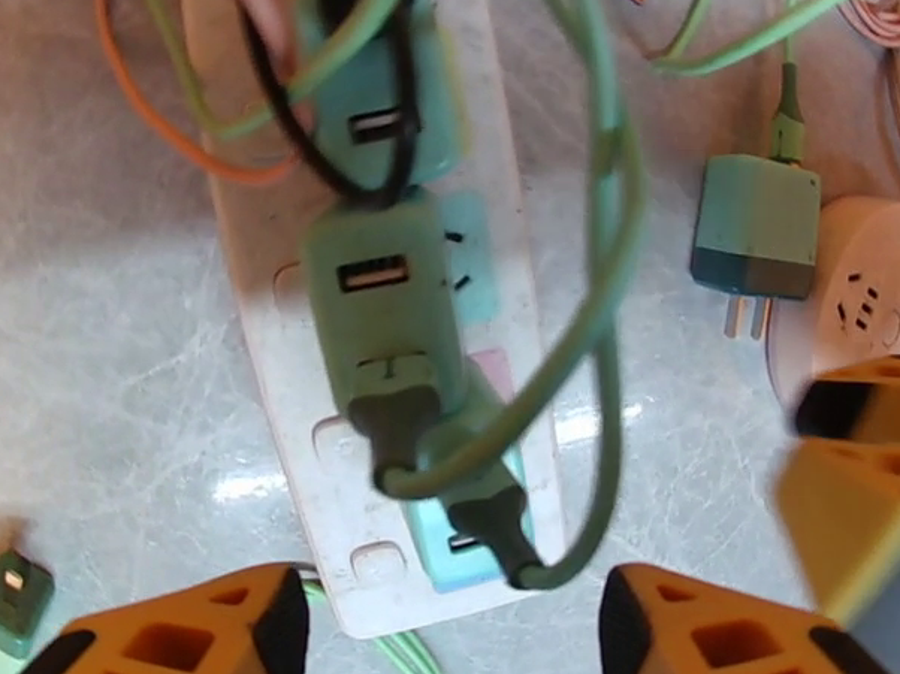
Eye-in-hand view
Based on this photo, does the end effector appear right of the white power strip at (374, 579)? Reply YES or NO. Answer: YES
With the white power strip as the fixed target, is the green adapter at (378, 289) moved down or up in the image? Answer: Down
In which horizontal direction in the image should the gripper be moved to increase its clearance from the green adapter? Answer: Right
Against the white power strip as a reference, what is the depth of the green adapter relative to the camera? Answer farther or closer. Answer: Closer
